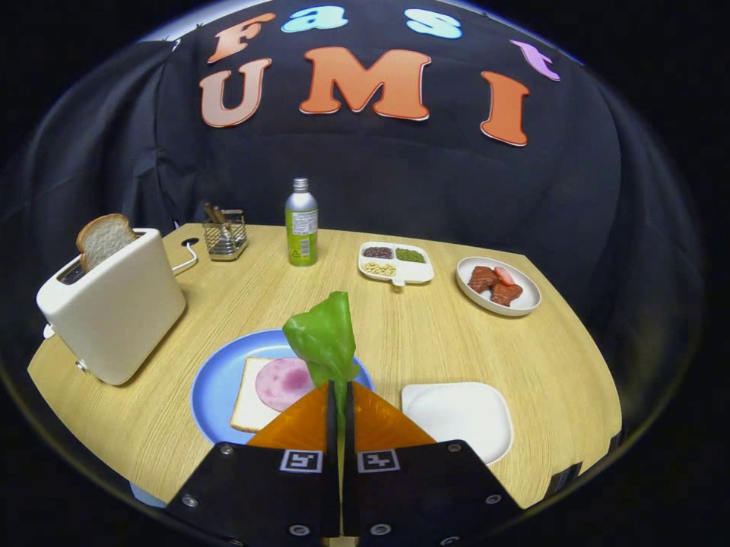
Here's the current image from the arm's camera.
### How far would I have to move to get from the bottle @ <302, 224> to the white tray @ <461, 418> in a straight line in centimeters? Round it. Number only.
45

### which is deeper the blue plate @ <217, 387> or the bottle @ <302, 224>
bottle

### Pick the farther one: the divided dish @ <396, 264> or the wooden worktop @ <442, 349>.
divided dish

